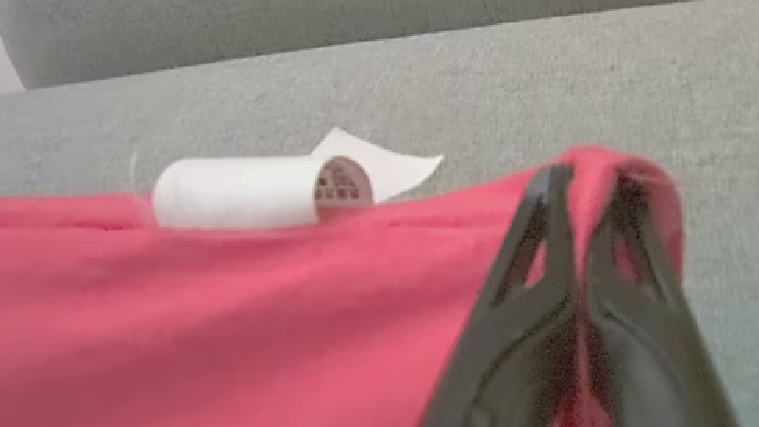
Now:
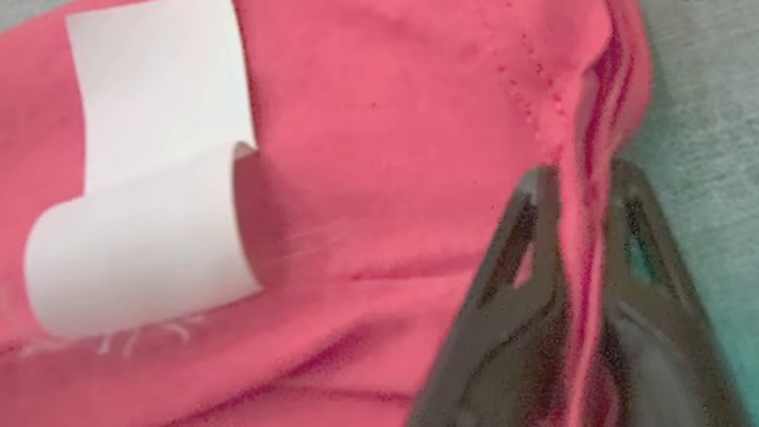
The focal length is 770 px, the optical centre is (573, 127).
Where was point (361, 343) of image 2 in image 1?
out of view
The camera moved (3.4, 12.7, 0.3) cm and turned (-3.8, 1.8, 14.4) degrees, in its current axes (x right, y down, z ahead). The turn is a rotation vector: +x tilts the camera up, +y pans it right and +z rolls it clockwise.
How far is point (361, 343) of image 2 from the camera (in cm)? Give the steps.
In image 1: out of view, so can't triangulate
Estimated depth: about 10.3 cm
